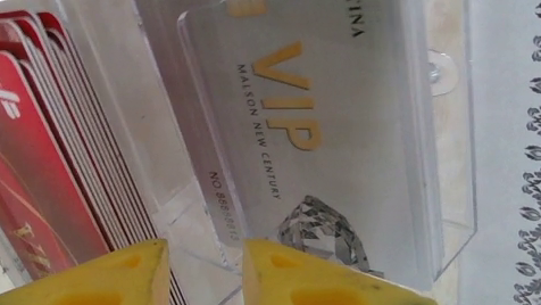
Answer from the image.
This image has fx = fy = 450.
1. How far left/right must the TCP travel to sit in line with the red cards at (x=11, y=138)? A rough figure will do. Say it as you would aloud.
Four centimetres left.
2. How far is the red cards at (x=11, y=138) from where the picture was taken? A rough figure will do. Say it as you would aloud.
Ten centimetres.
